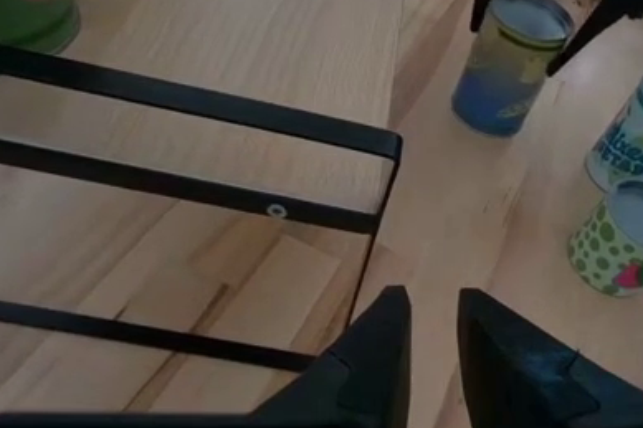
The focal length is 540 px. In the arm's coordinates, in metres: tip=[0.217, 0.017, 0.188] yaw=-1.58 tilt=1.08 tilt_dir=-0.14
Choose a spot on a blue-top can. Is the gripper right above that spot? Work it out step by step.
Blue-top can: at (528, 27)
Going straight down, the gripper lands: below the image
Gap right in the image ≈ 0.109 m
Gap up in the image ≈ 0.308 m
Image right, in the arm's axes = (cos(yaw), sin(yaw)) = (cos(-1.58), sin(-1.58)) = (-0.009, -1.000)
Image up, in the arm's axes = (-sin(yaw), cos(yaw)) = (1.000, -0.009)
Move = gap right × image right + gap up × image up = 0.109 × (-0.009, -1.000) + 0.308 × (1.000, -0.009) = (0.307, -0.112) m
New position = tip + move = (0.217, 0.017) + (0.307, -0.112) = (0.524, -0.095) m
Distance to move = √(0.307² + (-0.112)²) = 0.327 m
Lined up (within 0.02 m)? 0.327 ≥ 0.02, so no
